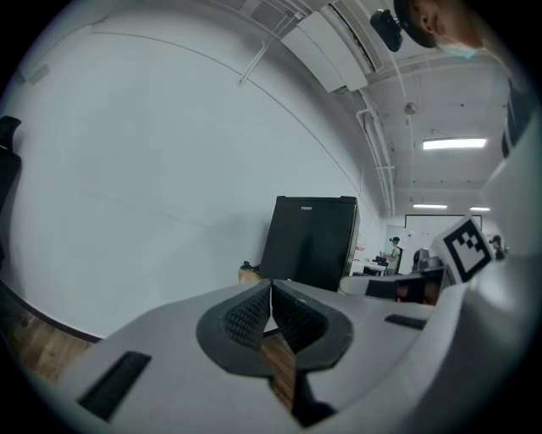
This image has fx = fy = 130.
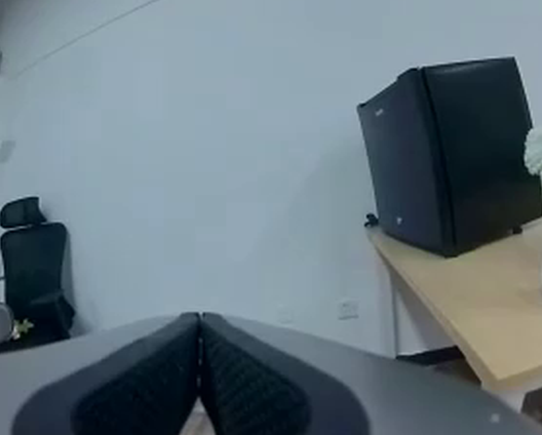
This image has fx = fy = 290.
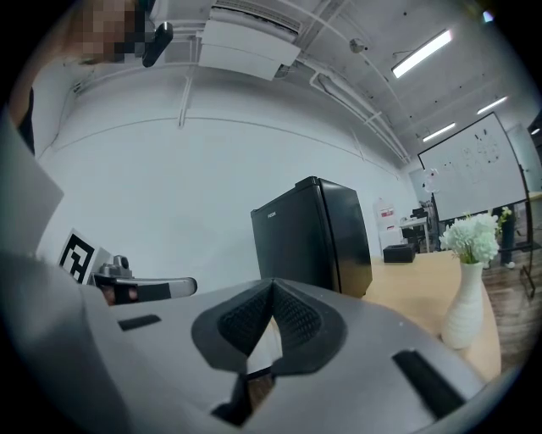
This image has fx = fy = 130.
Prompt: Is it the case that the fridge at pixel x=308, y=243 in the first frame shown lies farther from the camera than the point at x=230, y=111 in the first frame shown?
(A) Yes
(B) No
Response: B

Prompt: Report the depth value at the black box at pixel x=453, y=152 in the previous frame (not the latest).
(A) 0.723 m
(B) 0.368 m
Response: A

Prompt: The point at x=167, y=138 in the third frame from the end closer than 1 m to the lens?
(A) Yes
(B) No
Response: A

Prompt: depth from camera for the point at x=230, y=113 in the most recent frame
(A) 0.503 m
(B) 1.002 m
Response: B

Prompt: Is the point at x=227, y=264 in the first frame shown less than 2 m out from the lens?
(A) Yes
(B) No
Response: A

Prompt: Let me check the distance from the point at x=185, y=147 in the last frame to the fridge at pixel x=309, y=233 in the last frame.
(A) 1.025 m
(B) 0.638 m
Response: A

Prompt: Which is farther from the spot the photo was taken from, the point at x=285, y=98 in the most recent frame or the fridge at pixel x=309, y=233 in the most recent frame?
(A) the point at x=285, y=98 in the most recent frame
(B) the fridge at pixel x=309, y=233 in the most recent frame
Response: A

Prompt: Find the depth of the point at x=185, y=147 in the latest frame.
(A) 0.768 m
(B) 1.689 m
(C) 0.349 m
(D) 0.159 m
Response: A

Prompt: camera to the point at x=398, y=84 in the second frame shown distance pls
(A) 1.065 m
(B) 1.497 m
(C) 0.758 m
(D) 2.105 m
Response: C

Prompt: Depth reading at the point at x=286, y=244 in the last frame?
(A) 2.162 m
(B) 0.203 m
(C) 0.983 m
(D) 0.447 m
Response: D

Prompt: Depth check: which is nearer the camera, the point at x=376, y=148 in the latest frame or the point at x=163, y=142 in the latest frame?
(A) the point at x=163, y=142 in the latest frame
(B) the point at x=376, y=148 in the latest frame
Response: A

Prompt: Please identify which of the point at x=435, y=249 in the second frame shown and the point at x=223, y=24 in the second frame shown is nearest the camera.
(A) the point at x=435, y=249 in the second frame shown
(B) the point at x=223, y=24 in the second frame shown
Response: A

